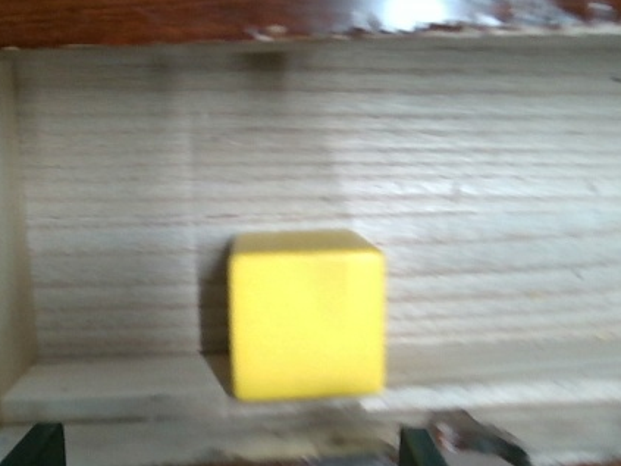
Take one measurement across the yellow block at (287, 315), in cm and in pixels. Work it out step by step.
Actual size ≈ 5.0 cm
Edge pixels: (228, 317), (385, 312)
Size in pixels = √((385 − 228)² + (317 − 312)²) = 157 px
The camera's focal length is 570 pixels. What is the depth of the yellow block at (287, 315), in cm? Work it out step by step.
Depth = focal length × actual size ÷ size in pixels = 570 × 5.0 ÷ 157 = 18.2 cm
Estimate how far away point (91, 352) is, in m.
0.225
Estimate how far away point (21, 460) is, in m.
0.128
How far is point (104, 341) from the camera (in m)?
0.225
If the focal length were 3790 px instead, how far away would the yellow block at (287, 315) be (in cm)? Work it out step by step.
Depth = focal length × actual size ÷ size in pixels = 3790 × 5.0 ÷ 157 = 120.7 cm
